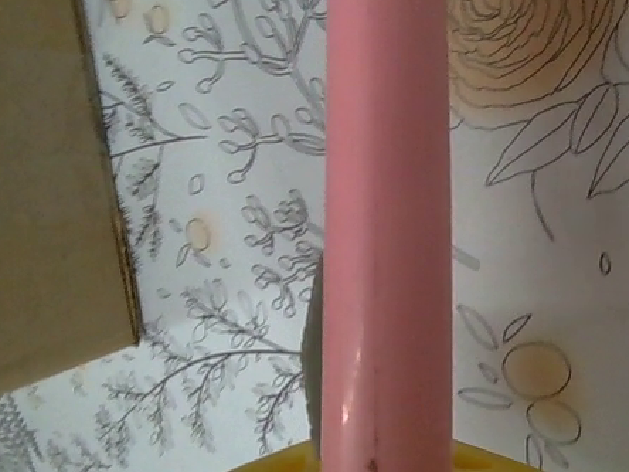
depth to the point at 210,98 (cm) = 14
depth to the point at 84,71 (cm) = 17
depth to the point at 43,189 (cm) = 16
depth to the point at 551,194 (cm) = 9
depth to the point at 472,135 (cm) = 10
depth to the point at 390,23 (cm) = 6
